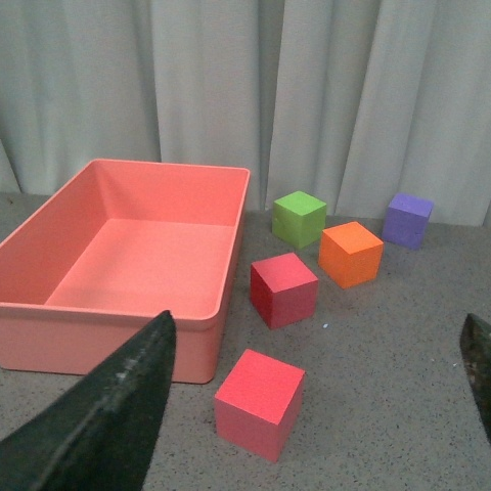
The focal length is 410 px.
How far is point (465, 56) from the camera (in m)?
0.584
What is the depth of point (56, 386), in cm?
40.4
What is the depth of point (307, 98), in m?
0.624
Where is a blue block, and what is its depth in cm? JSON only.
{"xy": [407, 214], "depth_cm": 62.8}
